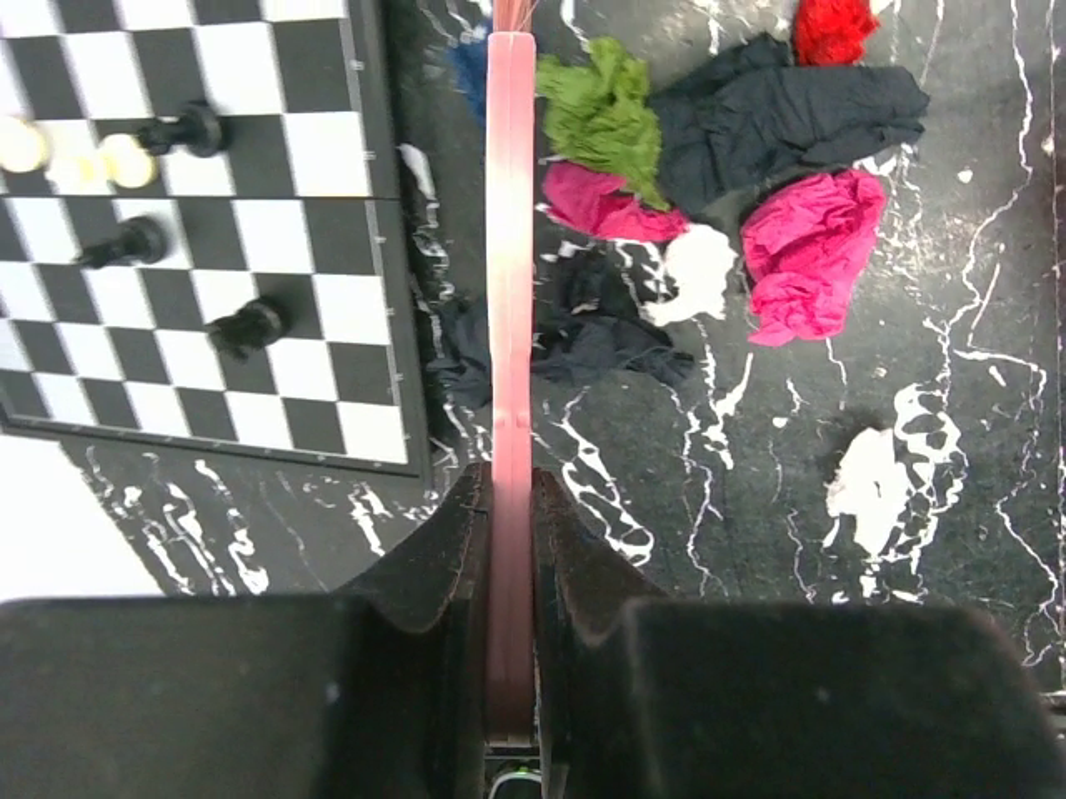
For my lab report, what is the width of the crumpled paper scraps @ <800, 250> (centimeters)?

roughly 4.7 cm

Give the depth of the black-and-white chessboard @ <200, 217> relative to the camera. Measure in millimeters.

It's about 320 mm away.

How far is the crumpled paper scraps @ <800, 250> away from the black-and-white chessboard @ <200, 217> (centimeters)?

About 27.7 cm.

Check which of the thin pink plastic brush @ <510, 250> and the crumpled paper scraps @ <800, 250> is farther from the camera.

The crumpled paper scraps, I'd say.

